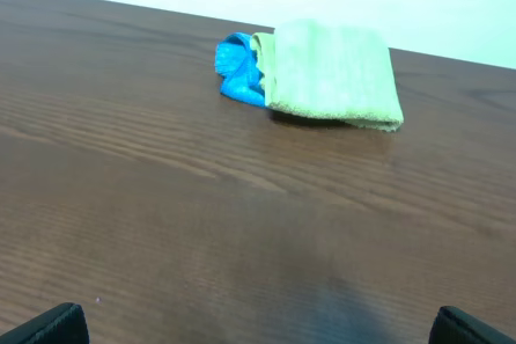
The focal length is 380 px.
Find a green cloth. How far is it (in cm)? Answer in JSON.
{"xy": [323, 63], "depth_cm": 38.9}
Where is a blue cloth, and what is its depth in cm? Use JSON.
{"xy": [235, 63], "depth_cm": 43.5}
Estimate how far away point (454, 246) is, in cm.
29.9
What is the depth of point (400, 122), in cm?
38.8
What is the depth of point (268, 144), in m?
0.376
